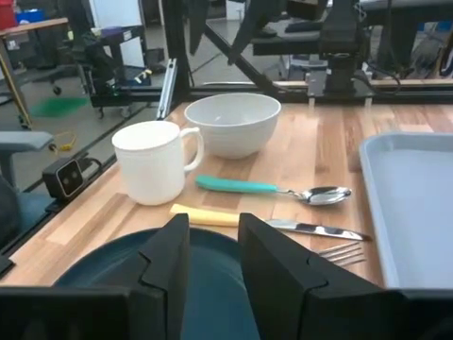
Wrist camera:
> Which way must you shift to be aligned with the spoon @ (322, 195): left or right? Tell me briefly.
The spoon? right.
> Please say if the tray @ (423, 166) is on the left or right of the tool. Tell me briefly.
Right!
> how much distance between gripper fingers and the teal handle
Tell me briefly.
Close to 12.3 in.
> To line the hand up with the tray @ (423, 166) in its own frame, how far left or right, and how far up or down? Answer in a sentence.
To center the tray @ (423, 166) on the tool axis, the gripper moves 12.3 in right and 3.2 in down.
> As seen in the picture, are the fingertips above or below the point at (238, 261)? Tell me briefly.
In the picture, the fingertips are above the point at (238, 261).
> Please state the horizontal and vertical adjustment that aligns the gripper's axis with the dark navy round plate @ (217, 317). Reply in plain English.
0.7 in right and 5.5 in down to line up with the dark navy round plate.
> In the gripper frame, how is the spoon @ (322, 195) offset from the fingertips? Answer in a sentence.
In the end effector's frame, the offset from the fingertips to the spoon @ (322, 195) is 6.1 in right, 3.9 in down and 9.4 in forward.
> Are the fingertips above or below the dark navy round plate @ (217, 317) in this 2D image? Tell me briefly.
The fingertips appear above the dark navy round plate @ (217, 317) in the 2D image.
